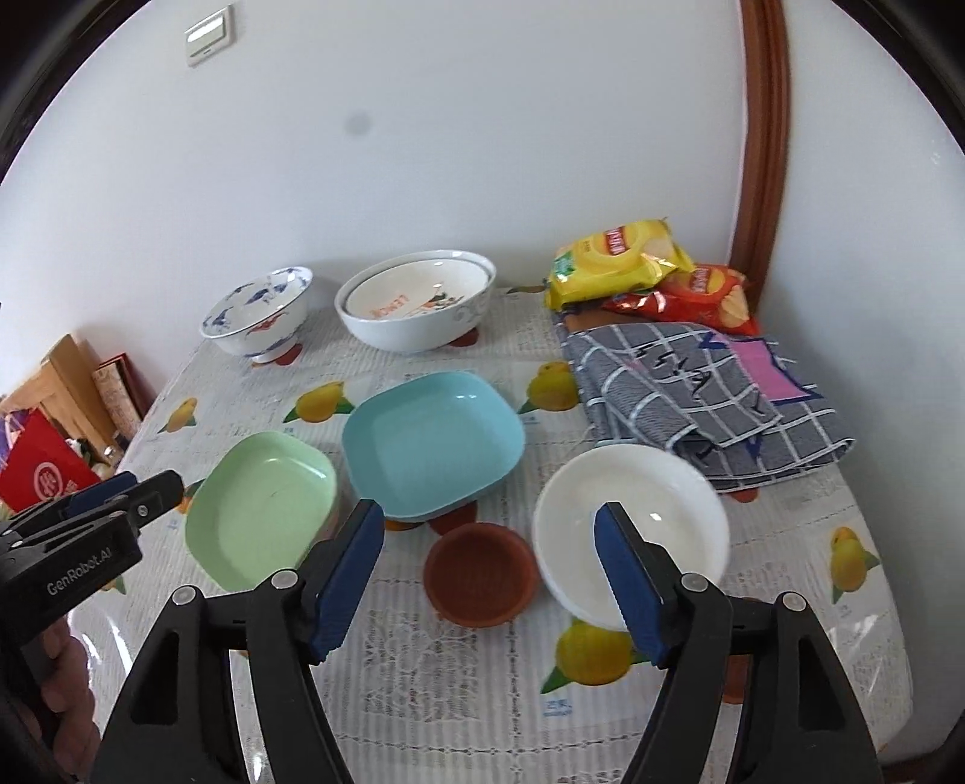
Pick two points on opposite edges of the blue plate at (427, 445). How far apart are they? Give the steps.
Physical size: about 14.5 cm
Opposite edges: (350, 479), (513, 410)
Apparent size = sqrt((513 - 350)^2 + (479 - 410)^2) = 177 px
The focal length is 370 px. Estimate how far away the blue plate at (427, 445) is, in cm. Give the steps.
Depth = focal length * physical size / apparent size = 370 * 14.5 / 177 = 30.3 cm
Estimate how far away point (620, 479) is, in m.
0.238
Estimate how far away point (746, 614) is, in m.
0.063
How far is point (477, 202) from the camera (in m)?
0.464
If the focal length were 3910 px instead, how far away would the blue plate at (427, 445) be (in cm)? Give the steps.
Depth = focal length * physical size / apparent size = 3910 * 14.5 / 177 = 320.3 cm
